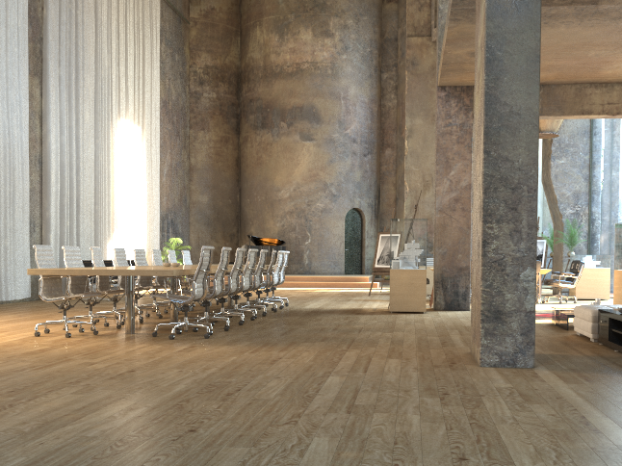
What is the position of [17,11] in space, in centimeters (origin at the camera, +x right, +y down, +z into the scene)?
(-552, -416, 1632)

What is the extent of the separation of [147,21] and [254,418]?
2124 centimetres

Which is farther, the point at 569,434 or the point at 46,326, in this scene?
the point at 46,326

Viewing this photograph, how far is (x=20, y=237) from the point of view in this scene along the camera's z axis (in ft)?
53.3

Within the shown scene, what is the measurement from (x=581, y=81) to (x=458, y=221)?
9.97 ft

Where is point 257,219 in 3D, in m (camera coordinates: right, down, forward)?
(-1.84, -0.46, 29.22)

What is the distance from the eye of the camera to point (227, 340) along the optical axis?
9.08 meters

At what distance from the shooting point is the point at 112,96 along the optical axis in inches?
836

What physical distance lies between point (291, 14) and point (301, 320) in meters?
18.7

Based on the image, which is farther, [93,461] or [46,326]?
[46,326]

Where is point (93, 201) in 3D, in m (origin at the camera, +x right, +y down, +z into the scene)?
(-5.08, -0.72, 19.93)

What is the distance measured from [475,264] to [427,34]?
15.2 metres

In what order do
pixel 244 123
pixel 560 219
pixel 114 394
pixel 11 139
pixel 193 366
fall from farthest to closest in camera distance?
pixel 244 123
pixel 560 219
pixel 11 139
pixel 193 366
pixel 114 394

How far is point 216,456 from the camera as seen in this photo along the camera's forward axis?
12.2 ft

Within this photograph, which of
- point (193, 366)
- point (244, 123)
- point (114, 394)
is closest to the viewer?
point (114, 394)

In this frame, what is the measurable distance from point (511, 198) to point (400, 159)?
22.9 metres

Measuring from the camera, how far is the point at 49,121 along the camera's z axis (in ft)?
57.8

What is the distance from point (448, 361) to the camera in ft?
24.0

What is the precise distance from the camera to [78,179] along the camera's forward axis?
19.0 m

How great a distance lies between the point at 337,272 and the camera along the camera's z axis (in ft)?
93.7

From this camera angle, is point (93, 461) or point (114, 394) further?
point (114, 394)

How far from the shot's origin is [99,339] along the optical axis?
29.9 feet

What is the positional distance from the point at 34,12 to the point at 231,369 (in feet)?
42.5
